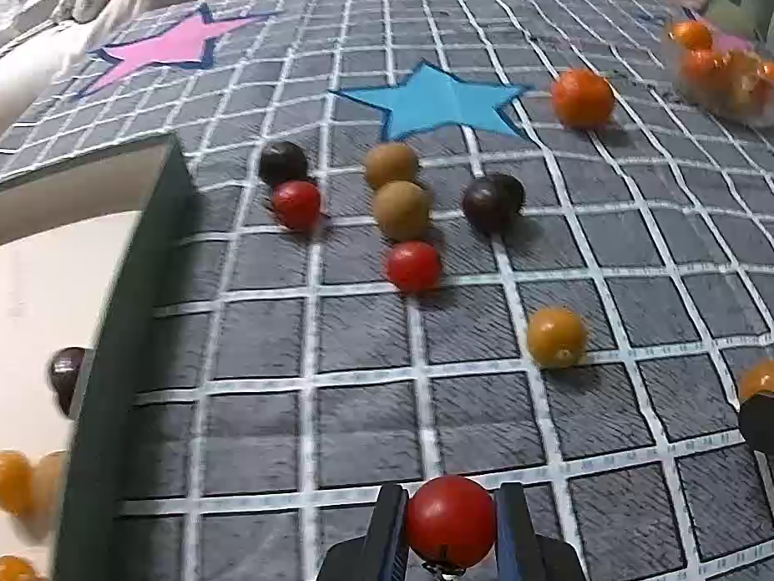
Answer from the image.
Prompt: With equal real widths, which would appear wider in the image: the red cherry tomato at 452,519 or the mandarin at 583,99?
A) the red cherry tomato
B) the mandarin
Response: A

Prompt: If you traced a finger across the picture starting from its right side, would it hit the red cherry tomato at 452,519 after the mandarin at 583,99?
A) yes
B) no
Response: A

Prompt: Imagine looking back at the camera from the far side of the scene. Would the red cherry tomato at 452,519 be on your right or left compared to the mandarin at 583,99?
A) right
B) left
Response: A

Prompt: First claim: the mandarin at 583,99 is nearer the camera than the red cherry tomato at 452,519. Second claim: the red cherry tomato at 452,519 is nearer the camera than the mandarin at 583,99. Which is false, the second claim or the first claim?
A) the first claim
B) the second claim
Response: A

